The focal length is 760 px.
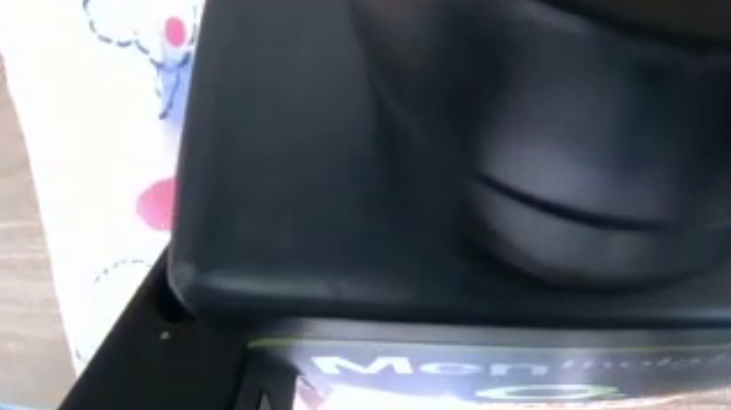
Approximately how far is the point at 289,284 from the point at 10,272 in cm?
51.0

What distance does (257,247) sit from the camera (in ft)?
0.236

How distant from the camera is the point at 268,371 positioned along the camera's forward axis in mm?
90

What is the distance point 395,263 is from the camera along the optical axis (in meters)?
0.071

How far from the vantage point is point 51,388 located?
20.72 inches

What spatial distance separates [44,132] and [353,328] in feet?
1.067

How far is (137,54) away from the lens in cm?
37.3

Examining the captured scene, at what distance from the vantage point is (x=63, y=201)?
1.155 ft

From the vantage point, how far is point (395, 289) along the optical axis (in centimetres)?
7.1

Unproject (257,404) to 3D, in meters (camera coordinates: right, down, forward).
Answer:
(-0.011, 0.021, 0.087)

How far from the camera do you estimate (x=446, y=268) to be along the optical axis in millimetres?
70

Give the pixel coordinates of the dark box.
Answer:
[598,245]

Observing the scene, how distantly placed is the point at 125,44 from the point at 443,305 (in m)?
0.335

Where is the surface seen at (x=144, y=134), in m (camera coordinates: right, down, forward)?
(-0.105, -0.035, 0.377)
